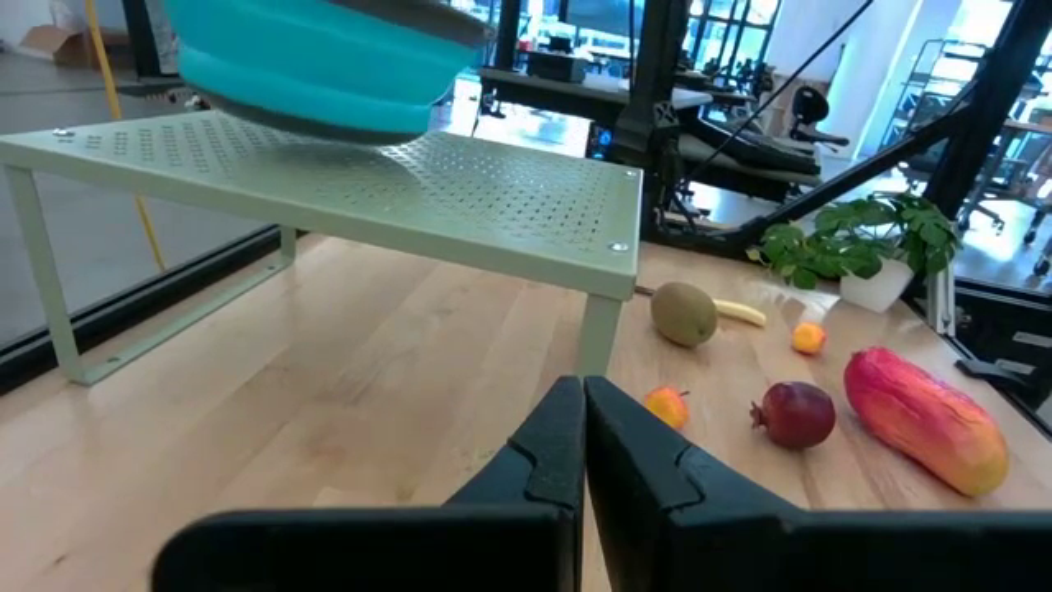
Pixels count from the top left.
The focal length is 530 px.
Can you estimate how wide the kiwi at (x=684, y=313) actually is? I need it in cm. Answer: around 6.3 centimeters
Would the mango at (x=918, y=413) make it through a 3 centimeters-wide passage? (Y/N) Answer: N
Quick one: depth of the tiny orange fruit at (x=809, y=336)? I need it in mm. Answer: around 499 millimeters
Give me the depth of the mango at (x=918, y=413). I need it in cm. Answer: around 36.7 centimeters
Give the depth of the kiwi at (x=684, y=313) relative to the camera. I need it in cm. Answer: around 47.2 centimeters
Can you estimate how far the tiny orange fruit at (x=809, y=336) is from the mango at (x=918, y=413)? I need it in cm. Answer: around 14.0 centimeters
